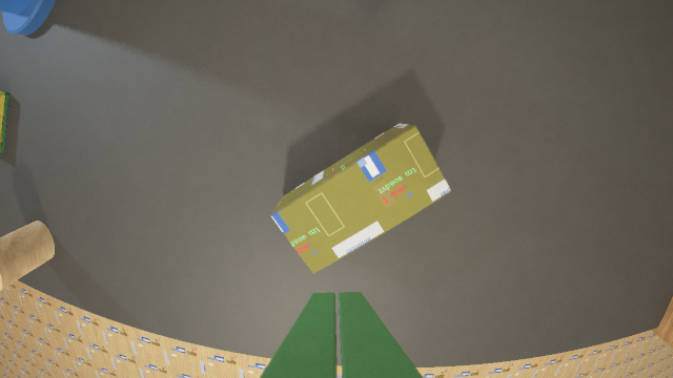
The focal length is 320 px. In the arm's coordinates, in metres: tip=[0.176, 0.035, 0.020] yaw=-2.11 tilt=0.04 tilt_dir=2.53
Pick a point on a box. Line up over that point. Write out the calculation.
Box: at (361, 196)
Where the gripper would land: (334, 210)
Offset right in the picture ≈ 0.016 m
Offset up in the picture ≈ 0.008 m
Picture right, in the arm's axes = (cos(yaw), sin(yaw)) = (cos(-2.11), sin(-2.11)) = (-0.513, -0.858)
Picture up, in the arm's axes = (-sin(yaw), cos(yaw)) = (0.858, -0.513)
Move = offset right × picture right + offset up × picture up = 0.016 × (-0.513, -0.858) + 0.008 × (0.858, -0.513) = (-0.001, -0.018) m
Target = tip + move = (0.176, 0.035) + (-0.001, -0.018) = (0.175, 0.017) m
Length of the move = √((-0.001)² + (-0.018)²) = 0.018 m
Lined up to begin with (within 0.02 m)? 0.018 < 0.02, so yes
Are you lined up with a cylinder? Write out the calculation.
Cylinder: at (24, 251)
Where the gripper would land: (334, 210)
Offset right in the picture ≈ -0.300 m
Offset up in the picture ≈ -0.042 m
Picture right, in the arm's axes = (cos(yaw), sin(yaw)) = (cos(-2.11), sin(-2.11)) = (-0.513, -0.858)
Picture up, in the arm's axes = (-sin(yaw), cos(yaw)) = (0.858, -0.513)
Move = offset right × picture right + offset up × picture up = -0.300 × (-0.513, -0.858) + (-0.042) × (0.858, -0.513) = (0.118, 0.279) m
Target = tip + move = (0.176, 0.035) + (0.118, 0.279) = (0.294, 0.314) m
Length of the move = √(0.118² + 0.279²) = 0.303 m
Lined up (within 0.02 m)? 0.303 ≥ 0.02, so no
